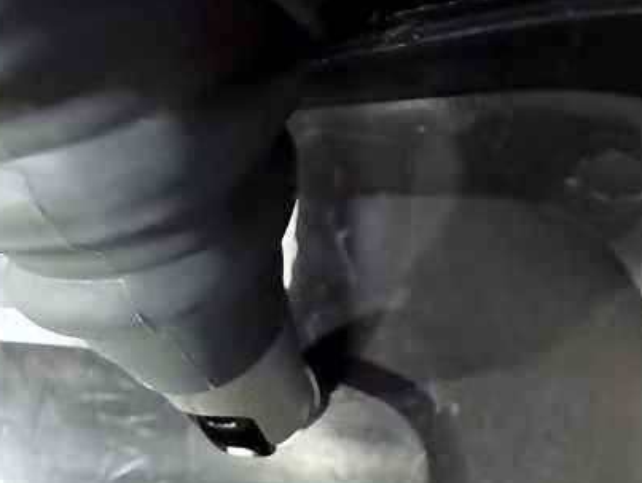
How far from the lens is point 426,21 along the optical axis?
8.2cm

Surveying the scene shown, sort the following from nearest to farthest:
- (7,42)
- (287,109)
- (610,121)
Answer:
(7,42) → (287,109) → (610,121)

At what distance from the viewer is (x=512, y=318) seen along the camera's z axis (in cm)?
10.8

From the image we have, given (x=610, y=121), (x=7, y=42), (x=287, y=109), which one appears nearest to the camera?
(x=7, y=42)

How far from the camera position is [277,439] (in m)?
0.092

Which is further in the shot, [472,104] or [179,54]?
[472,104]

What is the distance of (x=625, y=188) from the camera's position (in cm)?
10.0

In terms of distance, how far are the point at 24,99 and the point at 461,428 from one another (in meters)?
0.110

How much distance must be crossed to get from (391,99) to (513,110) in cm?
2.6

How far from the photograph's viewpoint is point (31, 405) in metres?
0.136

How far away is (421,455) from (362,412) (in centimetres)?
1.8

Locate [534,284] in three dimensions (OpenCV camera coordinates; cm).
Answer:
(4.6, 0.9, 10.6)

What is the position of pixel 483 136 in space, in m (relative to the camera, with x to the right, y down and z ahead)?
(0.033, -0.021, 0.102)

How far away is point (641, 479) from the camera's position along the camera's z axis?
4.34 inches

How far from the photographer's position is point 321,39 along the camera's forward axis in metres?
0.069

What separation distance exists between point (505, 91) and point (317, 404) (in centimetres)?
7.8

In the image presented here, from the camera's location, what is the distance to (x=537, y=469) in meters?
0.114

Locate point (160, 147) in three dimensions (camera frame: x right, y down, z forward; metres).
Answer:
(-0.017, -0.010, 0.051)

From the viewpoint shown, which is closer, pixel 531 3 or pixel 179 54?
pixel 179 54

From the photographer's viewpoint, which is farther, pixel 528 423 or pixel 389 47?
pixel 528 423

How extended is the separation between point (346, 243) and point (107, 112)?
0.071 m

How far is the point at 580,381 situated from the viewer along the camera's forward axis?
0.109 m
